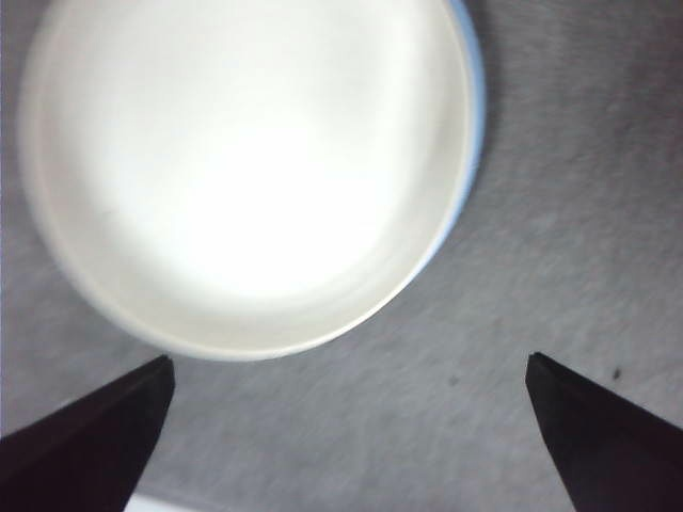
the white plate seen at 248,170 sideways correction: Left by 5 centimeters
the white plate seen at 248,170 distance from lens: 24 centimeters
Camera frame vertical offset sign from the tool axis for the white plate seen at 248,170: Up
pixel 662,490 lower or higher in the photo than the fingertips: Lower
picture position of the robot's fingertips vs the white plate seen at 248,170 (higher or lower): Lower
